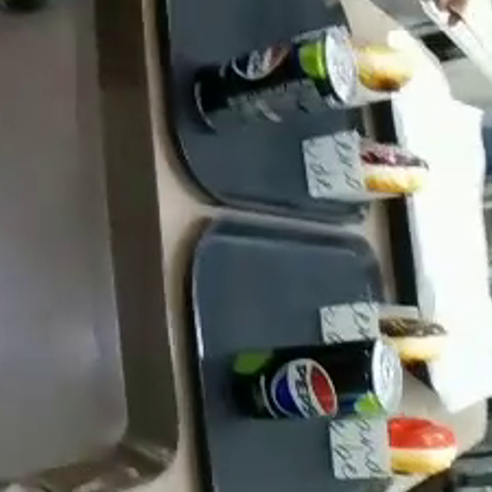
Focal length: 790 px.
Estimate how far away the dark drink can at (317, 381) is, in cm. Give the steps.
Actual size ≈ 5.0 cm
Endpoints: (315, 345), (319, 417)
Apparent size = √((319 − 315)² + (417 − 345)²) = 72 px
Depth = focal length × actual size ÷ apparent size = 790 × 5.0 ÷ 72 = 54.9 cm
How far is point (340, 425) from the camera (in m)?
0.694
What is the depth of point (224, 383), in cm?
55.0
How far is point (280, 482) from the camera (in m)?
0.605
